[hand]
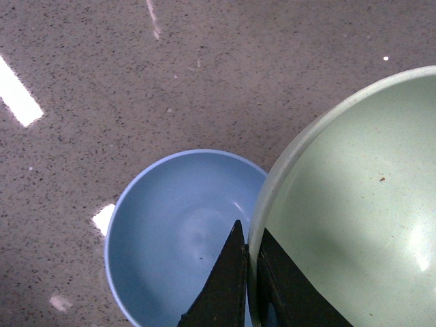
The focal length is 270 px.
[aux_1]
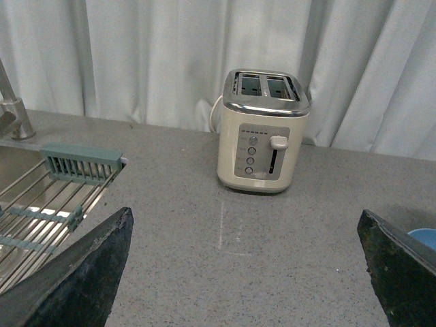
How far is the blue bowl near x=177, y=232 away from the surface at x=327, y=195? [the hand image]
126 mm

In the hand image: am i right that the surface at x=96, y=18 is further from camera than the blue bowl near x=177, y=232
Yes

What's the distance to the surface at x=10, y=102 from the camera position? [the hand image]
240 mm

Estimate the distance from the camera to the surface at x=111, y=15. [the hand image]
268 mm

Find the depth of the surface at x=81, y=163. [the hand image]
233 mm

